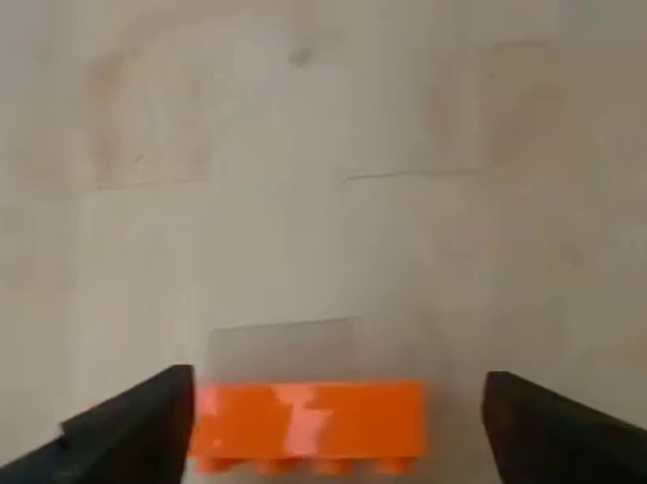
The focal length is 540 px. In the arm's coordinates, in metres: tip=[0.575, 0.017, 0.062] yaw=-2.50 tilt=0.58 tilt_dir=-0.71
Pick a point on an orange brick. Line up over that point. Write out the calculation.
Orange brick: pixel (307, 420)
Going straight down, the gripper lands at: (354, 402)
Offset right in the picture ≈ -0.012 m
Offset up in the picture ≈ -0.005 m
Picture right, in the arm's axes = (cos(yaw), sin(yaw)) = (cos(-2.50), sin(-2.50)) = (-0.801, -0.598)
Picture up, in the arm's axes = (-sin(yaw), cos(yaw)) = (0.598, -0.801)
Move = offset right × picture right + offset up × picture up = -0.012 × (-0.801, -0.598) + (-0.005) × (0.598, -0.801) = (0.007, 0.011) m
New position = tip + move = (0.575, 0.017) + (0.007, 0.011) = (0.582, 0.028) m
Distance to move = √(0.007² + 0.011²) = 0.013 m
Lined up already (within 0.02 m)? 0.013 < 0.02, so yes
